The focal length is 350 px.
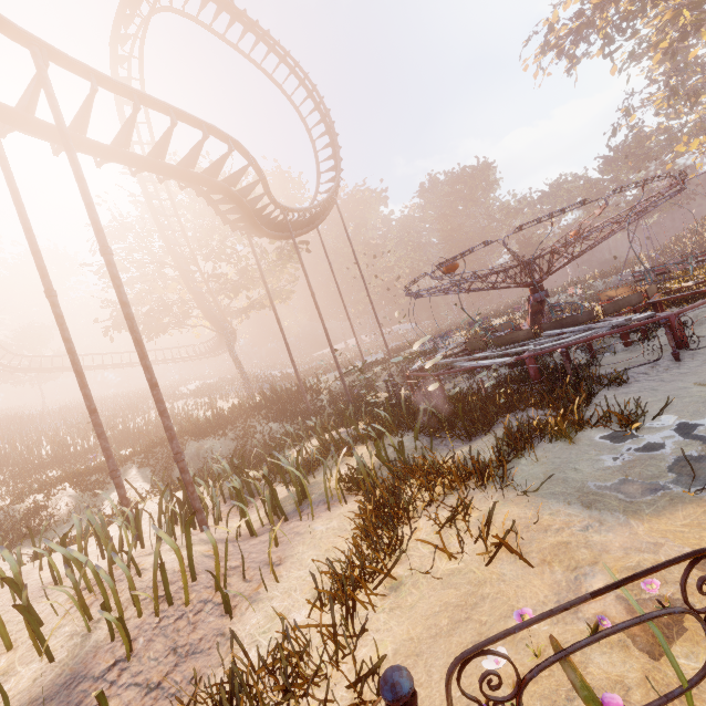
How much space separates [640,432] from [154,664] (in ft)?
22.3

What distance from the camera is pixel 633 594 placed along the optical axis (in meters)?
2.76

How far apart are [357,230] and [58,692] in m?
77.4

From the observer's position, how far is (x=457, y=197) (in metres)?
64.1

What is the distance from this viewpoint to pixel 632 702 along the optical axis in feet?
6.91

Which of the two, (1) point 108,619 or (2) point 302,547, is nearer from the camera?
(1) point 108,619

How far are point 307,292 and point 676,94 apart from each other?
5690 centimetres

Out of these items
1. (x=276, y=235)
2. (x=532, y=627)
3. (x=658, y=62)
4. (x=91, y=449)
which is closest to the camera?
(x=532, y=627)

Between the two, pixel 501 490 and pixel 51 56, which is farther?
pixel 51 56

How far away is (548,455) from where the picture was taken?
541 centimetres

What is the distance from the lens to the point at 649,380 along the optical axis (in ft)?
23.2

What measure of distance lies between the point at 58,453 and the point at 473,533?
22.9m

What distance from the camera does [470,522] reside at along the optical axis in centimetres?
439

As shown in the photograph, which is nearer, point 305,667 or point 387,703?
point 387,703

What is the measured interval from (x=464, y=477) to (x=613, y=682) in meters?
3.14

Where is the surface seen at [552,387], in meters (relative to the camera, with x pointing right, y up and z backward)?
(4.87, -0.84, -8.64)

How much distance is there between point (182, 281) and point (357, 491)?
73.5ft

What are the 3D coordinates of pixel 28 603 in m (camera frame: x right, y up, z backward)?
(-4.21, -3.24, -4.59)

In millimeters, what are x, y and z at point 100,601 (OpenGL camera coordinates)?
(-3413, -3348, -4779)

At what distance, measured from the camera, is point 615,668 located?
2.31 m

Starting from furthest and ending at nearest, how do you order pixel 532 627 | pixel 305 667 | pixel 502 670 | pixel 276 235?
pixel 276 235, pixel 305 667, pixel 532 627, pixel 502 670

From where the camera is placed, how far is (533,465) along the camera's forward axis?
5.26 meters

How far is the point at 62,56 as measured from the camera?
22.2ft
